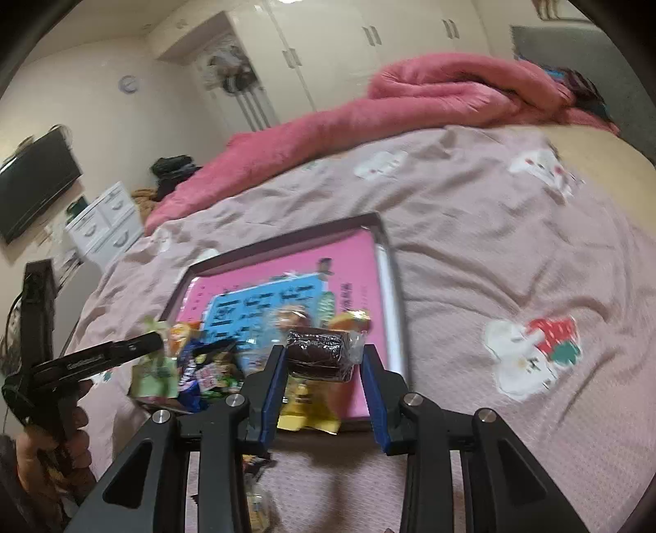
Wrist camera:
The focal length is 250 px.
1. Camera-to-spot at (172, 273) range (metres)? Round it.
Approx. 0.43 m
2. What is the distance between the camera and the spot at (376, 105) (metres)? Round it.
Approx. 0.57 m
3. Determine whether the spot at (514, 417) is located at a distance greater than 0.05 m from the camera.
Yes
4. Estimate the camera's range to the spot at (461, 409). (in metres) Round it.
Approx. 0.13 m
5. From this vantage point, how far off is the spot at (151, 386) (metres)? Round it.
Approx. 0.21 m
